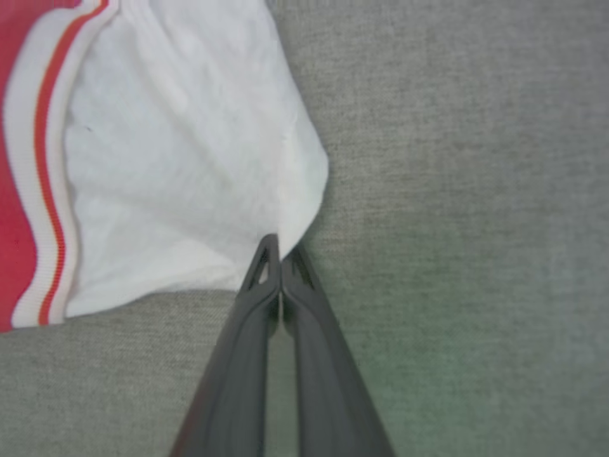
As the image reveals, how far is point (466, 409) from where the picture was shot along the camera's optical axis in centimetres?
9.8

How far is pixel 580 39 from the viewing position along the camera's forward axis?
3.91 inches

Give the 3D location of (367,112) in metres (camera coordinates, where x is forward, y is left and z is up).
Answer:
(0.101, -0.020, 0.037)

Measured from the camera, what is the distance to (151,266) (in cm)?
10.5

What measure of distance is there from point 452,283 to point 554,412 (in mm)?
49

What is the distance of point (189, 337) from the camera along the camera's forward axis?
0.103m

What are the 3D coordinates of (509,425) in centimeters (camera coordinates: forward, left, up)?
(9.7, -6.2, -6.0)

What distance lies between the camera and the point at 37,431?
0.354 ft

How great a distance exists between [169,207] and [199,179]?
1.4cm

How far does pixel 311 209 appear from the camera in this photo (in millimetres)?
99

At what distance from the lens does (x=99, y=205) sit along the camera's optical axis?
0.349 ft

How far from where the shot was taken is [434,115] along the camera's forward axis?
0.100 meters

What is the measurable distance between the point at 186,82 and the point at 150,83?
0.047 ft

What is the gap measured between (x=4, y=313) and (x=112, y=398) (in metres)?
0.056

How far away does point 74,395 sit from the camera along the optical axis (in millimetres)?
106

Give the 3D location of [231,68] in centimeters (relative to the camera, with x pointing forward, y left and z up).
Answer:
(10.2, 2.5, 5.5)

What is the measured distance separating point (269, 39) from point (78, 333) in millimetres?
125

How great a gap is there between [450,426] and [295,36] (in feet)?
0.446
